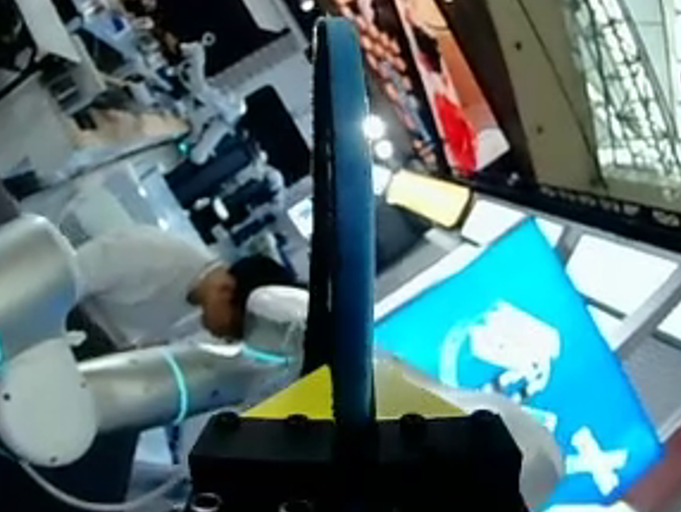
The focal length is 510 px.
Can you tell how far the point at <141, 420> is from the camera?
Roughly 51 centimetres from the viewpoint.
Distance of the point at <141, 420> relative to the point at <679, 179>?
That's roughly 553 centimetres.
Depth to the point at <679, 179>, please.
443 centimetres, roughly.
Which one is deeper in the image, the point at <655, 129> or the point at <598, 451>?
The point at <655, 129> lies farther out.
